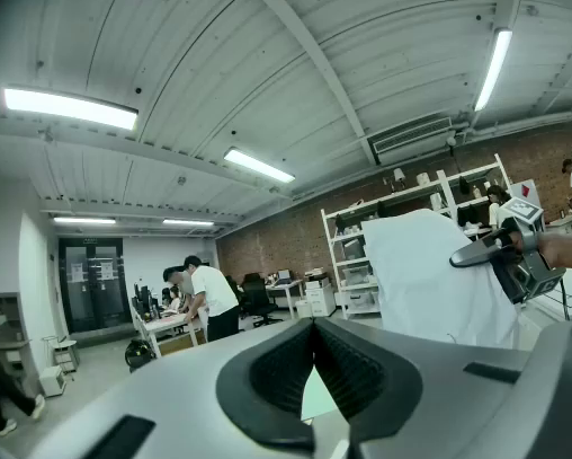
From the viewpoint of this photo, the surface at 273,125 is 6.6 feet away.
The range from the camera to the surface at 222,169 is 8.7 feet.
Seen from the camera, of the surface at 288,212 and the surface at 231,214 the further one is the surface at 231,214.
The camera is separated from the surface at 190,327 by 6.3 feet.
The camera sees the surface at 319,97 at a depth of 5.4 feet.
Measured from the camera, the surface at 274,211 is 14.6 feet away.
